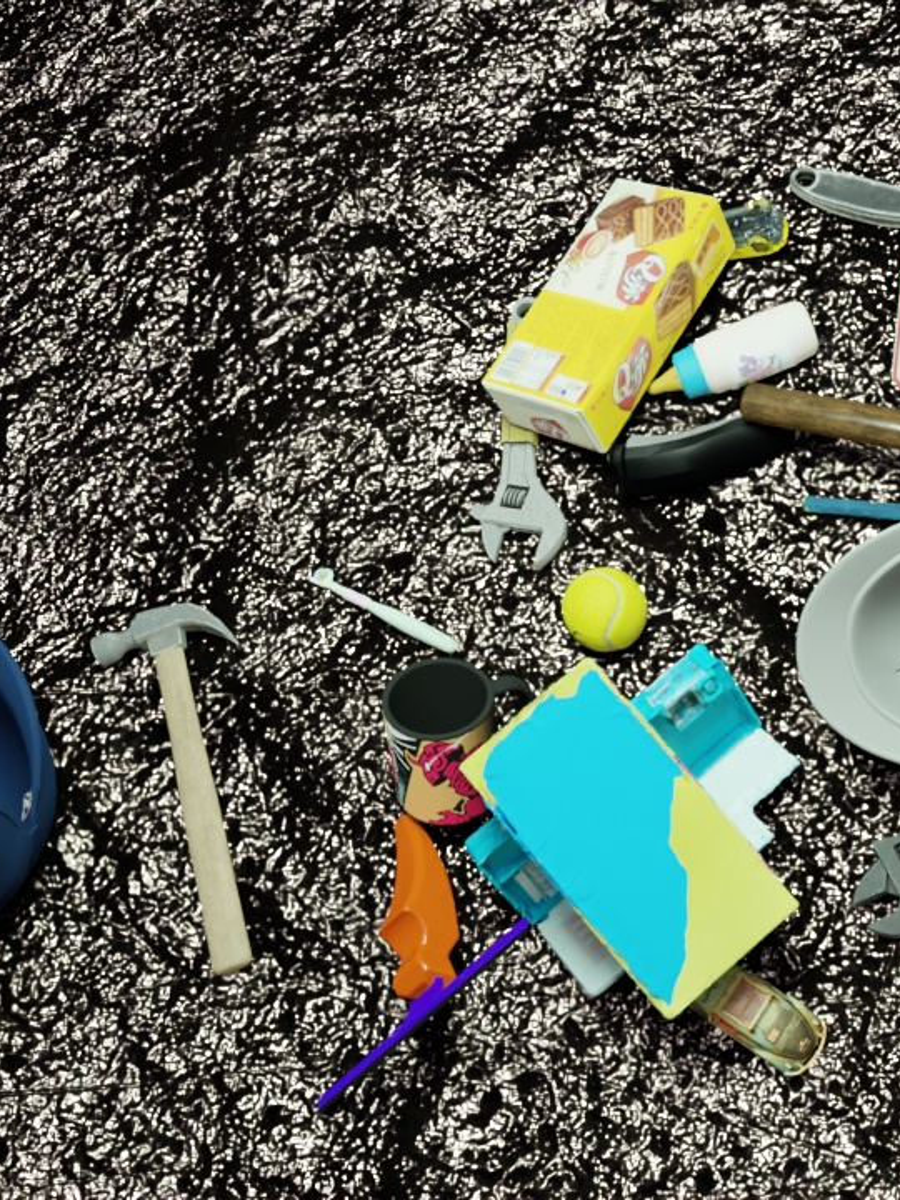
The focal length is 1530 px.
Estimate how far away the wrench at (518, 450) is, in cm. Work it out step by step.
Edges: (511, 306), (549, 564)
Physical size parallel to the image plane ≈ 22.5 cm
Size in the image = √((549 - 511)² + (564 - 306)²) = 261 px
Distance = focal length × physical size / size in the image = 1530 × 22.5 / 261 = 131.9 cm
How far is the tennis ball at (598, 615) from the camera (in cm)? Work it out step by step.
Edges: (560, 609), (648, 609)
Physical size parallel to the image plane ≈ 6.9 cm
Size in the image = 648 - 560 = 88 px
Distance = focal length × physical size / size in the image = 1530 × 6.9 / 88 = 120.0 cm
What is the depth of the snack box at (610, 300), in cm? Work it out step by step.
Edges: (684, 190), (531, 432)
Physical size parallel to the image plane ≈ 24.1 cm
Size in the image = √((684 - 531)² + (432 - 190)²) = 286 px
Distance = focal length × physical size / size in the image = 1530 × 24.1 / 286 = 128.9 cm
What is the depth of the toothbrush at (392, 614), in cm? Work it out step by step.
Edges: (312, 572), (459, 652)
Physical size parallel to the image plane ≈ 13.9 cm
Size in the image = √((459 - 312)² + (652 - 572)²) = 167 px
Distance = focal length × physical size / size in the image = 1530 × 13.9 / 167 = 127.3 cm
